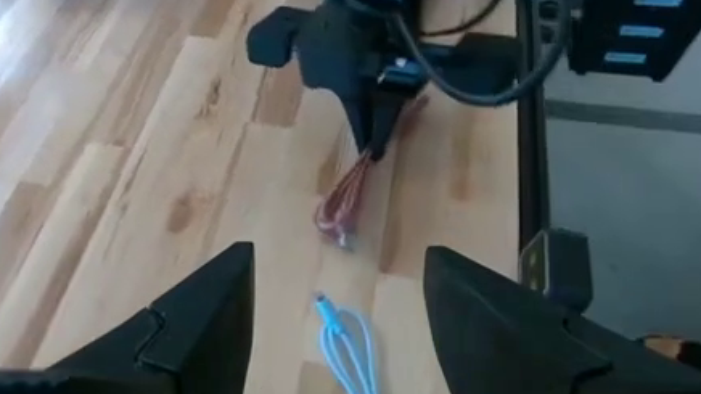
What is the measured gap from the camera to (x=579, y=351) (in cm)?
6.7

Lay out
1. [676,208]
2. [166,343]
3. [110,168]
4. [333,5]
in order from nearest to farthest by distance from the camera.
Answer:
[166,343] < [333,5] < [110,168] < [676,208]

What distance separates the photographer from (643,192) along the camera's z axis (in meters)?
1.48

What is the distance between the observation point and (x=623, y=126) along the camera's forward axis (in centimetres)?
160.4

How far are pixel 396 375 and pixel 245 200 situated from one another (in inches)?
6.80

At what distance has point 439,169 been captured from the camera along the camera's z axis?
428mm

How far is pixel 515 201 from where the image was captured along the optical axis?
1.355 ft

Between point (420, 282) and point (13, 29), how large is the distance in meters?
0.50

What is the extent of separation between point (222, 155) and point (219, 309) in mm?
373

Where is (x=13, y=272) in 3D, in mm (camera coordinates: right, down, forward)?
(-257, 58, 371)

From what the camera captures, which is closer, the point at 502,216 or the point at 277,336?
the point at 277,336

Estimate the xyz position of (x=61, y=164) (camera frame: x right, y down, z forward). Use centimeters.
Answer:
(-25.1, -2.8, 42.6)

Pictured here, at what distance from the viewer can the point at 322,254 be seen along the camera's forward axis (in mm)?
385

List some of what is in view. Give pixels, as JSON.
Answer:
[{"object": "light blue cable", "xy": [354, 372]}]

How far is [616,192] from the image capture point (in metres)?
1.48

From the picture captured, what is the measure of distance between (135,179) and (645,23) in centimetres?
61.2

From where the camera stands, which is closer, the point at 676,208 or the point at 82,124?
the point at 82,124

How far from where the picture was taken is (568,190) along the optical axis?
1480 mm
